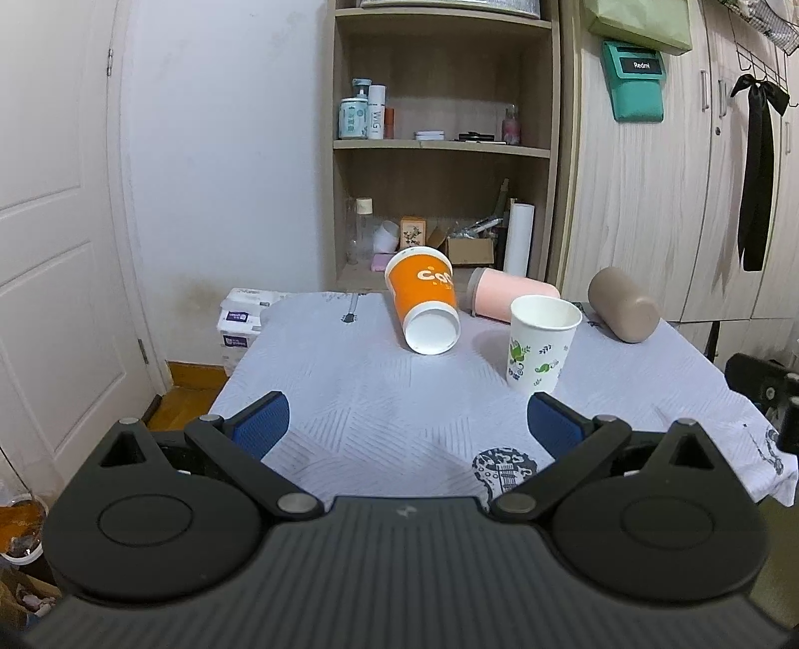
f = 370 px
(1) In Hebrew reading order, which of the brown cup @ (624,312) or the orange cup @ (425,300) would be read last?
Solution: the orange cup
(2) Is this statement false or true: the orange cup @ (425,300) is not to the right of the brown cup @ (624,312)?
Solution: true
